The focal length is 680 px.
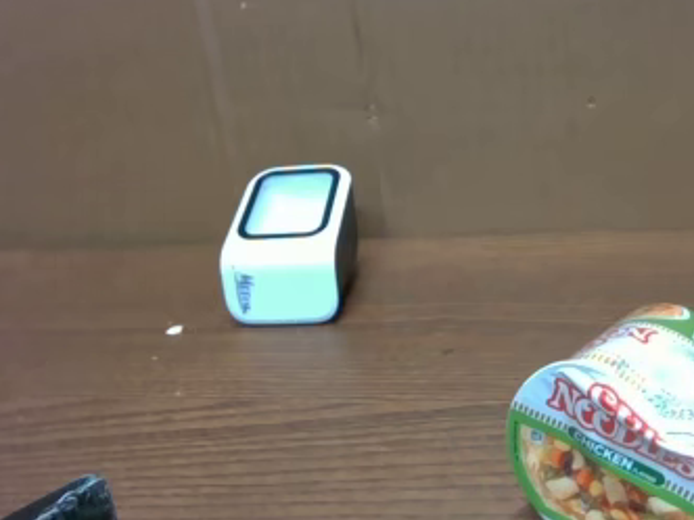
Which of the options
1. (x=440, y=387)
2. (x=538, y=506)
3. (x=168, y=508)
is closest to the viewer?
(x=538, y=506)

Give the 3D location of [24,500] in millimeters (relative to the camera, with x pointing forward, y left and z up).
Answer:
(398, 175, -133)

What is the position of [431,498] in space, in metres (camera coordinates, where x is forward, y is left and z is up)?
(0.340, -0.044, -0.121)

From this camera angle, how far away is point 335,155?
0.64m

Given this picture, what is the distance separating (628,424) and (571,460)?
0.116ft

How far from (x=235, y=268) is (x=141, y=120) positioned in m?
0.24

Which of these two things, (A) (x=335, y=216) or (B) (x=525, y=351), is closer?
(B) (x=525, y=351)

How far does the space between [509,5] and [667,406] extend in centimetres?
38.1

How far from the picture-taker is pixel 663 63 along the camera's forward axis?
51.5cm

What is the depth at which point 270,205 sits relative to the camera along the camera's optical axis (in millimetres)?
555

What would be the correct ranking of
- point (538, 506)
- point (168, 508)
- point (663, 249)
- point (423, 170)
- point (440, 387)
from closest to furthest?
1. point (538, 506)
2. point (168, 508)
3. point (440, 387)
4. point (663, 249)
5. point (423, 170)

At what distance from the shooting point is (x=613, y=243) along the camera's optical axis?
566 millimetres

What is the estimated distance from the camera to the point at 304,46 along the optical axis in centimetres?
60.0

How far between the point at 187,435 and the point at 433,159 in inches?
12.59

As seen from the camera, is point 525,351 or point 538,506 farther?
point 525,351

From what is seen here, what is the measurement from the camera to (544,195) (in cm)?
59.2

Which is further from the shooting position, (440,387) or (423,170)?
(423,170)

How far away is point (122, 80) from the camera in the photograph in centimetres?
66.6

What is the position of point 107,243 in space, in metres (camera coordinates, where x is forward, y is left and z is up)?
(0.755, 0.248, 0.017)

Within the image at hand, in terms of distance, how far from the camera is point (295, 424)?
0.41 m

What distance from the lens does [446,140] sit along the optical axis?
0.60 metres

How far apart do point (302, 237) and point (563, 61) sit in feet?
0.84

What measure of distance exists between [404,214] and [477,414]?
0.28 meters
